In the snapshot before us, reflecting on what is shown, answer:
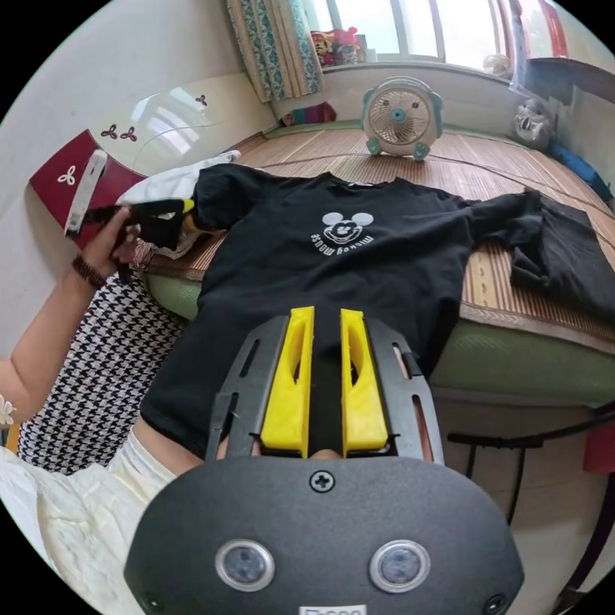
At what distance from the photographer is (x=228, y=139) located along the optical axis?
132.2 centimetres

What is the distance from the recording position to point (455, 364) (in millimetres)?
348

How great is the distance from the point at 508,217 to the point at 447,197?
0.682ft

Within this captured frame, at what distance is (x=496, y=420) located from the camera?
0.615 metres

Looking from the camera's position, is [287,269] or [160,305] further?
[160,305]

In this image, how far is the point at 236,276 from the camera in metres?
0.542

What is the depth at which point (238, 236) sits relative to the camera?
0.629 metres

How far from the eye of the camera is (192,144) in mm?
1063

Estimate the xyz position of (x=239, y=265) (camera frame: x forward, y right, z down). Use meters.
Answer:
(0.562, -0.184, -0.113)

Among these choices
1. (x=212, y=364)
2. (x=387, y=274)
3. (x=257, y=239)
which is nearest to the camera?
(x=212, y=364)

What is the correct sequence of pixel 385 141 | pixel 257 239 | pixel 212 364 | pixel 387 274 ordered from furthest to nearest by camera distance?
pixel 385 141 > pixel 257 239 > pixel 387 274 > pixel 212 364

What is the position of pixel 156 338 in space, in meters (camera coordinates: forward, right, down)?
(0.697, -0.569, 0.108)

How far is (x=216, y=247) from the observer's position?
2.205ft

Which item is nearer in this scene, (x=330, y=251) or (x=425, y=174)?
(x=330, y=251)

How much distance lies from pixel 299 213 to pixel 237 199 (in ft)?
0.754

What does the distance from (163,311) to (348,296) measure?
688 millimetres

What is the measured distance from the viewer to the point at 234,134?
1.353m

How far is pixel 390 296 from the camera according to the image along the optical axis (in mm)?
388

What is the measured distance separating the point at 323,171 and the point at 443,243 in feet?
2.086

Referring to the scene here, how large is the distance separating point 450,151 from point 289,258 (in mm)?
1068

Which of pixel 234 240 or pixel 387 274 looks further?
pixel 234 240

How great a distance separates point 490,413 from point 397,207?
92.3cm

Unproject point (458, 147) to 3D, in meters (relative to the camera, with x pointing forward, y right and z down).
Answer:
(0.837, 0.828, -0.941)
